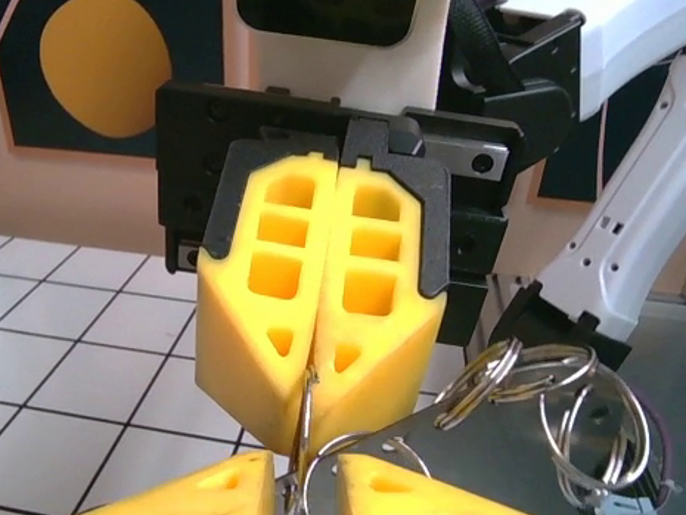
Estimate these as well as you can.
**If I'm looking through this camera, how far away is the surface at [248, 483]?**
~7.8cm

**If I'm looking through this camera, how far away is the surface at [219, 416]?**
~50.9cm

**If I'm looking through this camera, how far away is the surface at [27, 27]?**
~70.2cm

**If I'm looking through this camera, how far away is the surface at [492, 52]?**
~24.1cm

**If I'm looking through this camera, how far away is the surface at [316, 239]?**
~12.1cm

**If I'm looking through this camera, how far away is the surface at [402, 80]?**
~16.2cm

